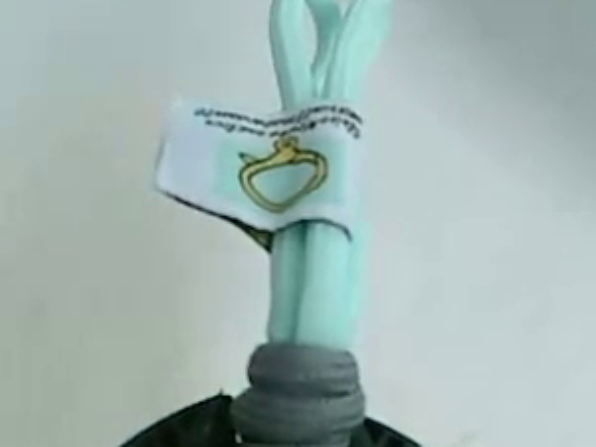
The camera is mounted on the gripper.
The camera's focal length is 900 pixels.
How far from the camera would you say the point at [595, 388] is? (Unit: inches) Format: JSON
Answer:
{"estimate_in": 14}
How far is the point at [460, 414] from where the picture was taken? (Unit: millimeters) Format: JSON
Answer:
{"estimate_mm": 352}
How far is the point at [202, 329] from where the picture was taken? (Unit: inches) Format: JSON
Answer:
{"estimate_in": 14}
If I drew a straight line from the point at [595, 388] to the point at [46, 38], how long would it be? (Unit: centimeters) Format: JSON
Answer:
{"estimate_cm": 28}
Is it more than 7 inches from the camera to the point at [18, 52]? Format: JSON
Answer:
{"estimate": true}
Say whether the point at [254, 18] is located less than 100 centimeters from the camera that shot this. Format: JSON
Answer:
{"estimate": true}
